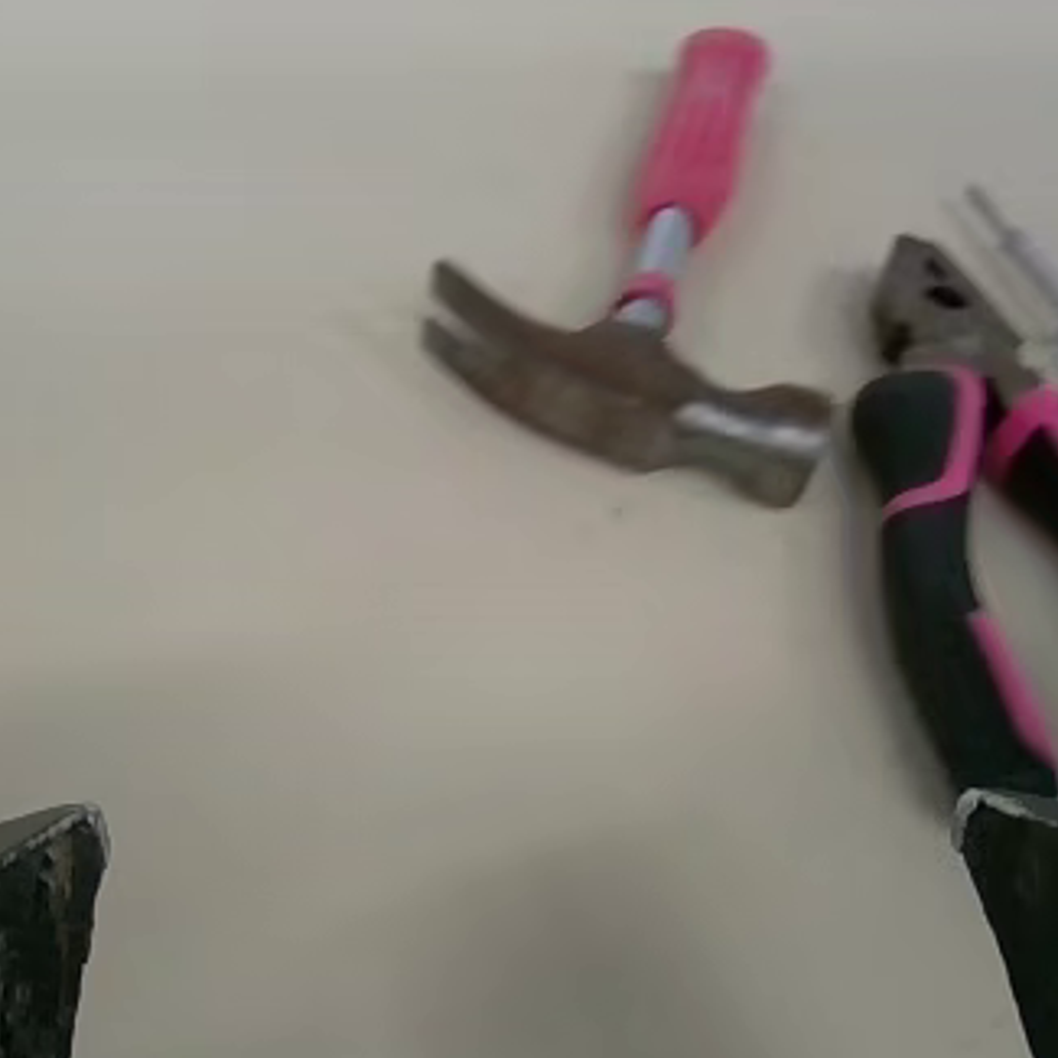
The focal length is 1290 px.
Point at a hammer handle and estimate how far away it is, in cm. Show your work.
Pixel: (691, 164)
Edge pixels: (658, 120), (743, 142)
Size in the image = sqrt((743 - 658)^2 + (142 - 120)^2) = 88 px
Actual size: about 1.9 cm
Depth = focal length * actual size / size in the image = 1290 * 1.9 / 88 = 27.9 cm
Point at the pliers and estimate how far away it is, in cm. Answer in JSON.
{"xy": [958, 408], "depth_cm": 21.2}
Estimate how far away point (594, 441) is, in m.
0.209
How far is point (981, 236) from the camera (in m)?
0.283
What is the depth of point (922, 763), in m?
0.177
